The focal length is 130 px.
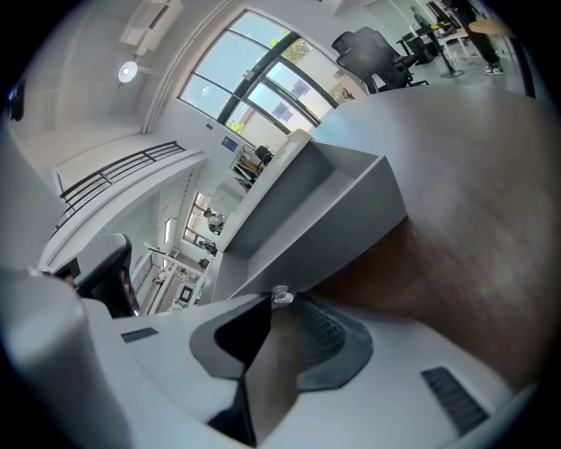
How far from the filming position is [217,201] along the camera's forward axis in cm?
413.9

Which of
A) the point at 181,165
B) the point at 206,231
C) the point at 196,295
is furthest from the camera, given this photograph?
the point at 206,231

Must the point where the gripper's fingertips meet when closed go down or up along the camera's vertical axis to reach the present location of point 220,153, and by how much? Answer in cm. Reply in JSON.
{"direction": "up", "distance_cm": 237.3}

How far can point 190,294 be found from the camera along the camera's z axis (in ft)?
5.46

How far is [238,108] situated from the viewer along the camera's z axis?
307.6 cm

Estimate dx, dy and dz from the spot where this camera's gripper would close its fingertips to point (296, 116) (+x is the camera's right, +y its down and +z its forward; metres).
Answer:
(0.406, -3.436, 3.235)

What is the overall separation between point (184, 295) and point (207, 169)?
153.11 inches

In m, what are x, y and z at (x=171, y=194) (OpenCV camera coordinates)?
(-3.383, -0.978, 3.218)

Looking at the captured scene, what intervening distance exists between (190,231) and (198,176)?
9.734 feet

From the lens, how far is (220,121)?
3.23 meters

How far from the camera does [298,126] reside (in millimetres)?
3548

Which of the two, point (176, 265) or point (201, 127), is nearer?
point (176, 265)

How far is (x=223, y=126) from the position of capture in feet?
10.37

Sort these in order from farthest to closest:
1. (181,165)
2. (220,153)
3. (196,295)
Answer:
(220,153), (181,165), (196,295)

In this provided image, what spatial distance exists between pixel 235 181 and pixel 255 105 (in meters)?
2.51

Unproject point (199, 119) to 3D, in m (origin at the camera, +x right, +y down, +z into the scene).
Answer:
(-2.536, -3.224, 2.926)

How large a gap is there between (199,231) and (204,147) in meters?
3.81

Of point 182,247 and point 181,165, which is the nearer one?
point 181,165

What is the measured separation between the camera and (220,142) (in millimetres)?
3416

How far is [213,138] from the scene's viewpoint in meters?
3.32

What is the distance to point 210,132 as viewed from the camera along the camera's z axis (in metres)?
3.21

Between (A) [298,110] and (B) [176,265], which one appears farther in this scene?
(A) [298,110]

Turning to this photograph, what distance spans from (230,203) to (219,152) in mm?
1682

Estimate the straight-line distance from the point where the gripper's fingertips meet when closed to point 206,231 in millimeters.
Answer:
6652

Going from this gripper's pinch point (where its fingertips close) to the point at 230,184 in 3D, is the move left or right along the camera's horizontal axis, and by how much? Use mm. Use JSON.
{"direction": "left", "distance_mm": 1814}

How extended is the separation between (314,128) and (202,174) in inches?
158.98

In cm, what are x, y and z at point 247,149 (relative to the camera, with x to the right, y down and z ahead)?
(-105.5, -226.2, 347.8)
